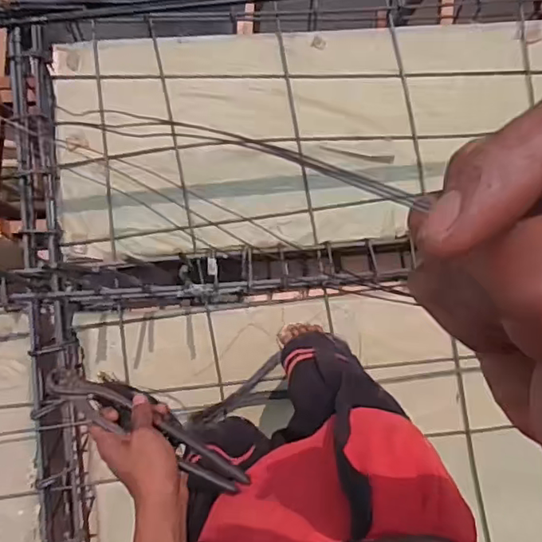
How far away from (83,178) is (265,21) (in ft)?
1.89

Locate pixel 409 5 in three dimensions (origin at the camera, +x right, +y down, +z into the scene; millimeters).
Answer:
(561, -1076, 2286)

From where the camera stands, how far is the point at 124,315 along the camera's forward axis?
132.3cm

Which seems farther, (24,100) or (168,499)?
(24,100)

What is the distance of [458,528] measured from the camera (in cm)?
45.0

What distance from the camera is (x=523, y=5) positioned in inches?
53.79

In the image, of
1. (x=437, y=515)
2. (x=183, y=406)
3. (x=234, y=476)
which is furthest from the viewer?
(x=183, y=406)

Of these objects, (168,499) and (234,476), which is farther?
(234,476)

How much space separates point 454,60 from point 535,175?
4.642 ft

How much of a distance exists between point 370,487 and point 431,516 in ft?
0.17

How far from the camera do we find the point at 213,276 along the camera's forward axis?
1.27 metres

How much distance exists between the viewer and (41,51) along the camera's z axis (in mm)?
1299

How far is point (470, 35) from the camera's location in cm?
134.2

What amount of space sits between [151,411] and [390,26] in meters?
1.16

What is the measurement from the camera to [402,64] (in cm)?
136.9

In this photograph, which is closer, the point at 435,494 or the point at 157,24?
the point at 435,494

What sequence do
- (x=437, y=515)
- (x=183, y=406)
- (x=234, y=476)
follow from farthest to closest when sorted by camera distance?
1. (x=183, y=406)
2. (x=234, y=476)
3. (x=437, y=515)

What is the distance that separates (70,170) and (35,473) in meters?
0.70

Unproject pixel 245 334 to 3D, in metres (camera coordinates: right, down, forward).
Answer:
(-0.060, 0.147, 1.309)

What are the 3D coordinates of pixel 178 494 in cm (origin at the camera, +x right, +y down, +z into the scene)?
(-8.2, 19.8, 49.9)

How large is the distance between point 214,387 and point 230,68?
2.533 ft

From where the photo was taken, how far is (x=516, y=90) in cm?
138.5

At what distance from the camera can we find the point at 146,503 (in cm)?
47.2
